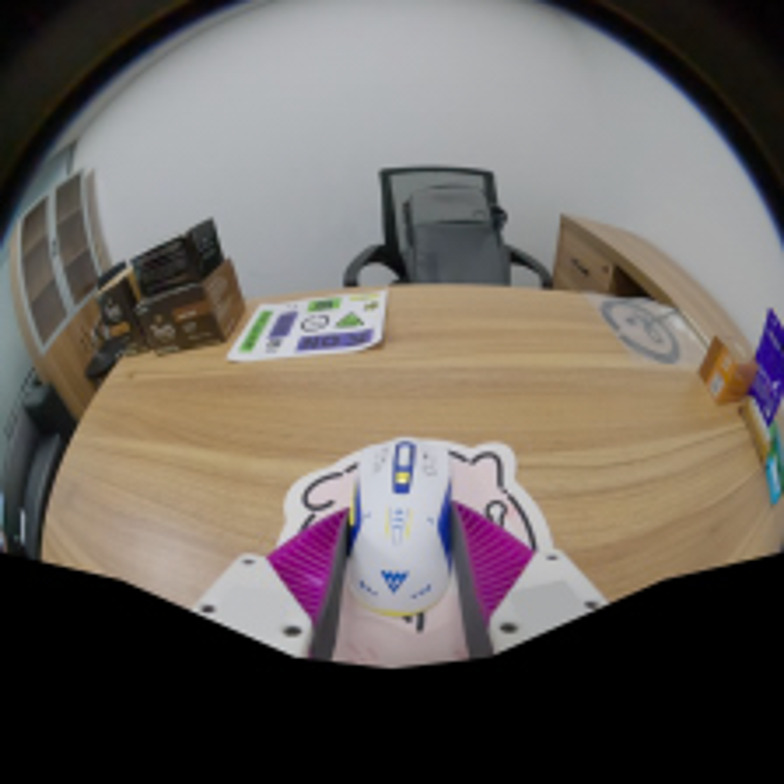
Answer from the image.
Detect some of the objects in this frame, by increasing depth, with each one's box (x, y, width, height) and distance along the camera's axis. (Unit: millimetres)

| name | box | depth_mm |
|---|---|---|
| sticker sheet | [276, 441, 277, 227] | 216 |
| brown cardboard box | [136, 259, 109, 95] | 348 |
| sticker sheet | [228, 290, 160, 70] | 385 |
| black office chair | [343, 168, 210, 119] | 926 |

